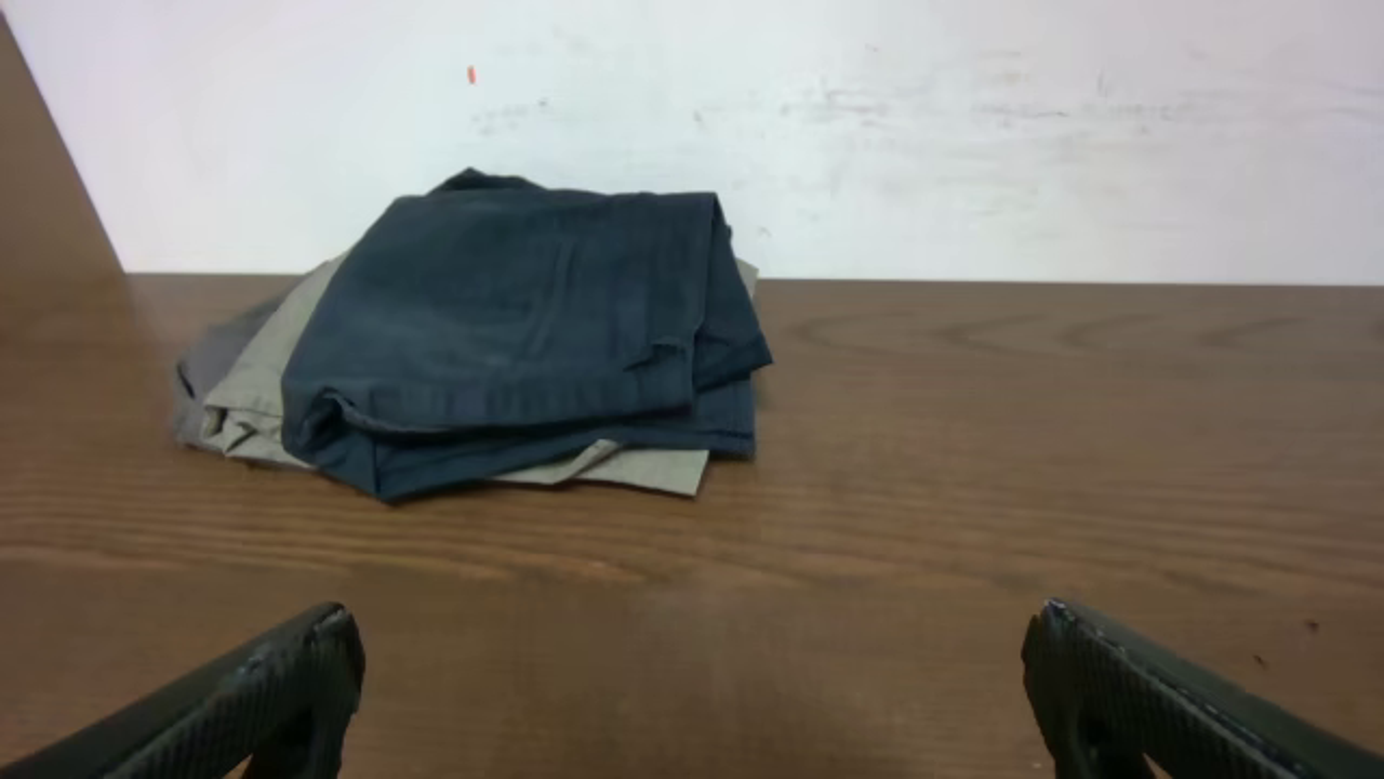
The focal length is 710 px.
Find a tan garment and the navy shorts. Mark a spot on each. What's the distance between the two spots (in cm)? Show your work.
Tan garment: pixel (258, 390), depth ≈ 39.1 cm
Navy shorts: pixel (530, 304), depth ≈ 41.1 cm
Offset across the image ≈ 15.7 cm
Depth offset = 41.1 - 39.1 = 2.0 cm
Straight-line distance = √(offset across the image² + depth offset²) = √(15.7² + 2.0²) = 15.8 cm
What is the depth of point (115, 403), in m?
0.45
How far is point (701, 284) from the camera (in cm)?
42.8
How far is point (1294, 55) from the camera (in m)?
0.51
